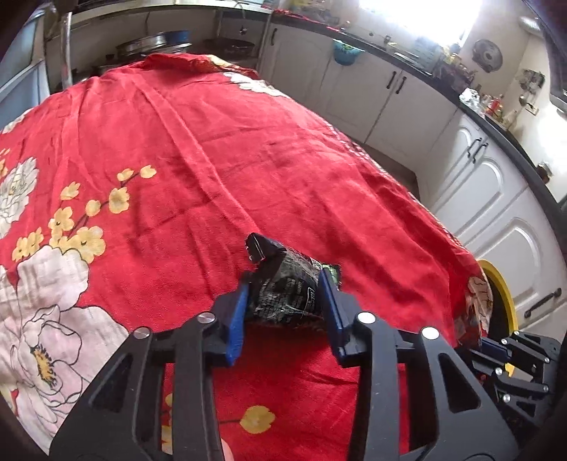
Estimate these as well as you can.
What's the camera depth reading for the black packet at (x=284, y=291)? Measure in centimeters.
Roughly 10.4 cm.
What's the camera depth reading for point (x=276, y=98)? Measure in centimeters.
Roughly 27.4 cm.
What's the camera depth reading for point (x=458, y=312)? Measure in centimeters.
Roughly 14.9 cm.
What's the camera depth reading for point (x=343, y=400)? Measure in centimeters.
Roughly 9.3 cm.
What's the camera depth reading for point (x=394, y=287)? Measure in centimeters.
Roughly 14.8 cm.
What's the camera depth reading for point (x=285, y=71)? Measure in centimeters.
Roughly 114.3 cm.
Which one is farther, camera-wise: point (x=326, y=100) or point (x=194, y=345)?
Point (x=326, y=100).
